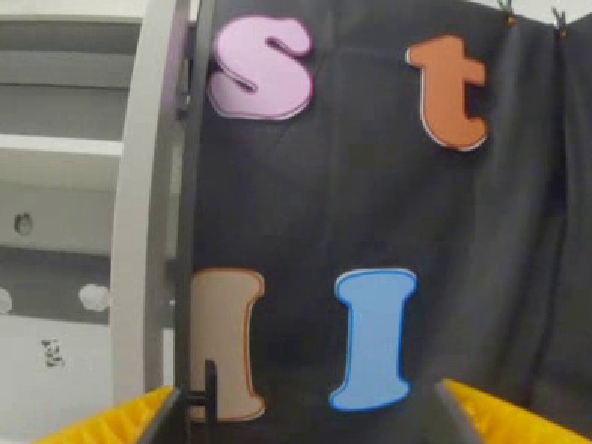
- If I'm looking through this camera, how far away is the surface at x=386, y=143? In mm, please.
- 853 millimetres
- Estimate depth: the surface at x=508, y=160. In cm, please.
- 90.0 centimetres
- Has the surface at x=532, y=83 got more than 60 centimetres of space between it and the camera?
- yes
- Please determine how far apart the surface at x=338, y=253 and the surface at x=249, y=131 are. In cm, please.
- 27.8 centimetres
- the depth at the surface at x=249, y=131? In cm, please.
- 80.0 centimetres
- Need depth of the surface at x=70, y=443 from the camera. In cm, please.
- 10.9 centimetres
